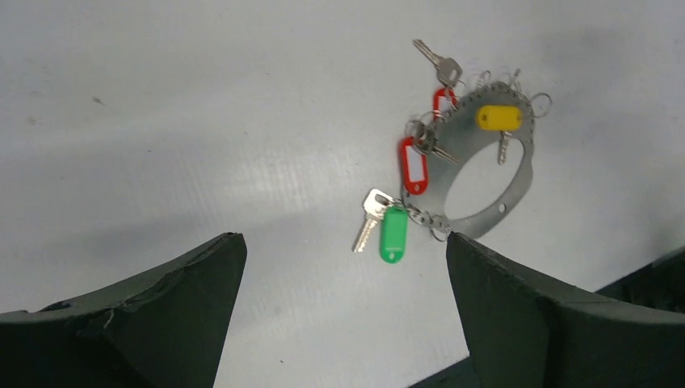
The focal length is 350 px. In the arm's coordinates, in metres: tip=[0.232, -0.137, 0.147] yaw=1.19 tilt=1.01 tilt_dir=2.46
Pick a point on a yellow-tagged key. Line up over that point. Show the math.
Yellow-tagged key: pixel (500, 117)
Spot straight below the gripper: (276, 231)
Offset right in the image: about 0.198 m
Offset up in the image: about 0.102 m
Image right, in the arm's axes = (cos(yaw), sin(yaw)) = (cos(1.19), sin(1.19)) = (0.372, 0.928)
Image up, in the arm's axes = (-sin(yaw), cos(yaw)) = (-0.928, 0.372)
Move = offset right * image right + offset up * image up = 0.198 * (0.372, 0.928) + 0.102 * (-0.928, 0.372) = (-0.021, 0.222) m
Target = tip + move = (0.232, -0.137) + (-0.021, 0.222) = (0.211, 0.085) m
Distance to move = sqrt((-0.021)^2 + 0.222^2) = 0.223 m
Lined up before the move (within 0.02 m)? 0.223 >= 0.02, so no
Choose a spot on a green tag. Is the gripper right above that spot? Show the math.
Green tag: pixel (393, 226)
Spot straight below the gripper: (276, 231)
Offset right in the image: about 0.092 m
Offset up in the image: about 0.004 m
Image right, in the arm's axes = (cos(yaw), sin(yaw)) = (cos(1.19), sin(1.19)) = (0.372, 0.928)
Image up, in the arm's axes = (-sin(yaw), cos(yaw)) = (-0.928, 0.372)
Move = offset right * image right + offset up * image up = 0.092 * (0.372, 0.928) + 0.004 * (-0.928, 0.372) = (0.031, 0.087) m
Target = tip + move = (0.232, -0.137) + (0.031, 0.087) = (0.263, -0.050) m
Distance to move = sqrt(0.031^2 + 0.087^2) = 0.092 m
Lined up (within 0.02 m)? 0.092 >= 0.02, so no
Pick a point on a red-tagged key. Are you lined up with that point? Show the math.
Red-tagged key: pixel (414, 167)
Spot straight below the gripper: (276, 231)
Offset right in the image: about 0.110 m
Offset up in the image: about 0.051 m
Image right, in the arm's axes = (cos(yaw), sin(yaw)) = (cos(1.19), sin(1.19)) = (0.372, 0.928)
Image up, in the arm's axes = (-sin(yaw), cos(yaw)) = (-0.928, 0.372)
Move = offset right * image right + offset up * image up = 0.110 * (0.372, 0.928) + 0.051 * (-0.928, 0.372) = (-0.006, 0.121) m
Target = tip + move = (0.232, -0.137) + (-0.006, 0.121) = (0.226, -0.016) m
Distance to move = sqrt((-0.006)^2 + 0.121^2) = 0.121 m
Lined up (within 0.02 m)? 0.121 >= 0.02, so no
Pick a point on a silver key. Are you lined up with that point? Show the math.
Silver key: pixel (448, 68)
Spot straight below the gripper: (276, 231)
Offset right in the image: about 0.146 m
Offset up in the image: about 0.142 m
Image right, in the arm's axes = (cos(yaw), sin(yaw)) = (cos(1.19), sin(1.19)) = (0.372, 0.928)
Image up, in the arm's axes = (-sin(yaw), cos(yaw)) = (-0.928, 0.372)
Move = offset right * image right + offset up * image up = 0.146 * (0.372, 0.928) + 0.142 * (-0.928, 0.372) = (-0.077, 0.188) m
Target = tip + move = (0.232, -0.137) + (-0.077, 0.188) = (0.155, 0.051) m
Distance to move = sqrt((-0.077)^2 + 0.188^2) = 0.203 m
Lined up (within 0.02 m)? 0.203 >= 0.02, so no
